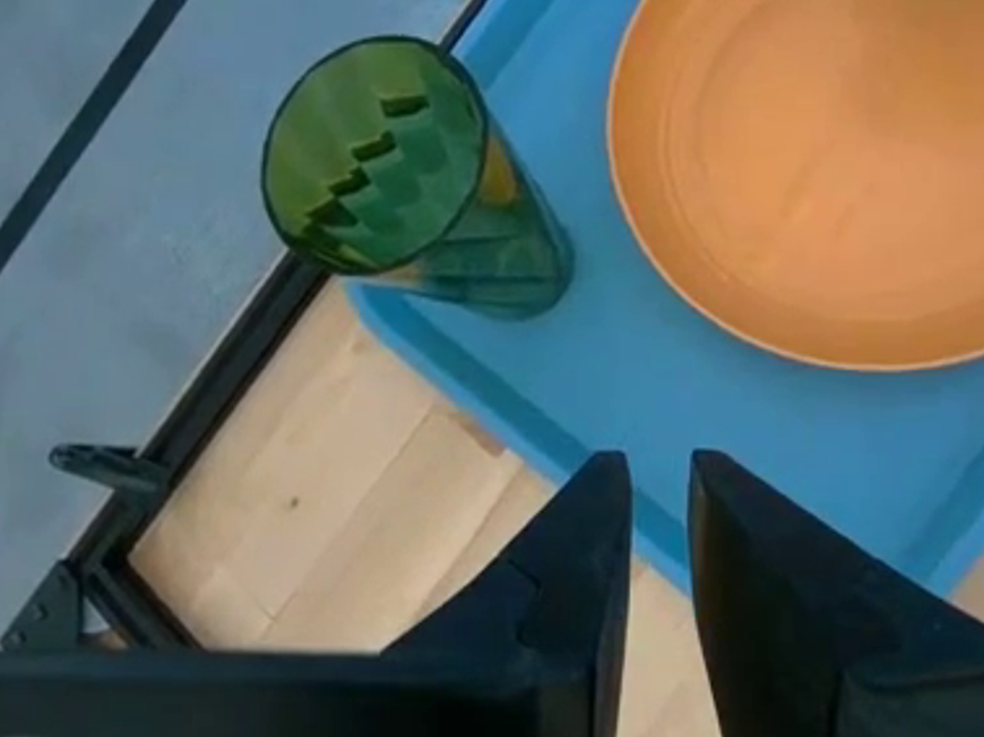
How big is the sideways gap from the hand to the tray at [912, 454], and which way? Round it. Right by 14cm.
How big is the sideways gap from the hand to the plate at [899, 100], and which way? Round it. Right by 14cm.
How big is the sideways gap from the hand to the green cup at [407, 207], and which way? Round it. Left by 8cm.
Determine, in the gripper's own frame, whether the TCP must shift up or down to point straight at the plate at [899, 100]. Up.
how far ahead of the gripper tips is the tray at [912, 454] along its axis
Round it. 24cm.
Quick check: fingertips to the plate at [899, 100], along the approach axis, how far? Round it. 32cm.
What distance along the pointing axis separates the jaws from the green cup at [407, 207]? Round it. 27cm.
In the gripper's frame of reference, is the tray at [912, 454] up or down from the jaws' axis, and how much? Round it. Down by 12cm.
